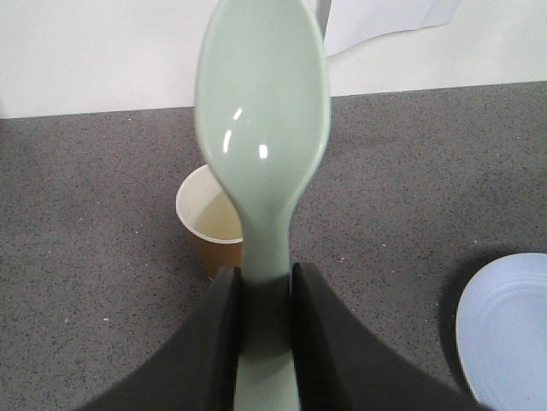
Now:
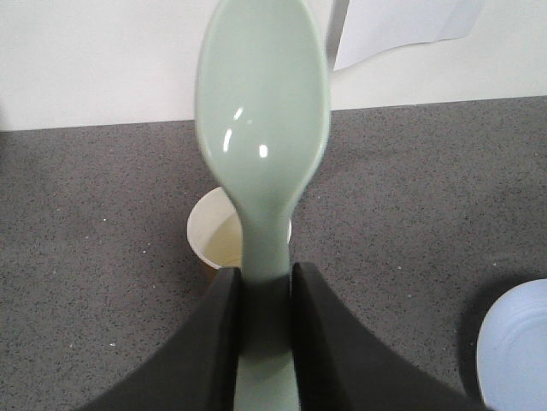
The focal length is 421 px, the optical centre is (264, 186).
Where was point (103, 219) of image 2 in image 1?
[97, 202]
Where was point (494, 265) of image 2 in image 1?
[475, 242]
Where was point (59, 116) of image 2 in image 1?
[53, 104]
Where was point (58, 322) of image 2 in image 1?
[53, 298]
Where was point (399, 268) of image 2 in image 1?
[384, 246]
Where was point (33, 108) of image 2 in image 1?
[28, 96]
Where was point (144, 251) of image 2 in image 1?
[136, 231]
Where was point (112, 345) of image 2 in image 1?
[106, 320]
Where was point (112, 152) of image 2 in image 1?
[105, 138]
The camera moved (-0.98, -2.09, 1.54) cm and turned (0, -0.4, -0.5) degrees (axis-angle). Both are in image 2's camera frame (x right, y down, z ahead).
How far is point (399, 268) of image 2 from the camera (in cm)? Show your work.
In image 1: (384, 246)
Lens distortion: small
Corrected for the turn = (384, 246) rotated by (0, 0.4, 0.5) degrees = (387, 247)
Disparity in y = 247 - 268 = -21 px
Pixels from centre = 247 - 186 = 61 px
Depth = (focal length * move down - pixels from centre * move ahead) / disparity = (421 * (-2.09) - 61 * 1.54) / (-21) = (-879.89 - 93.94) / (-21) = -973.83 / (-21) = 46.4 cm
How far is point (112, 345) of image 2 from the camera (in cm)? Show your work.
In image 1: (106, 320)
Lens distortion: small
Corrected for the turn = (106, 320) rotated by (0, 0.4, 0.5) degrees = (108, 318)
Disparity in y = 318 - 345 = -27 px
Pixels from centre = 318 - 186 = 132 px
Depth = (focal length * move down - pixels from centre * move ahead) / disparity = (421 * (-2.09) - 132 * 1.54) / (-27) = (-879.89 - 203.28) / (-27) = -1083.17 / (-27) = 40.1 cm
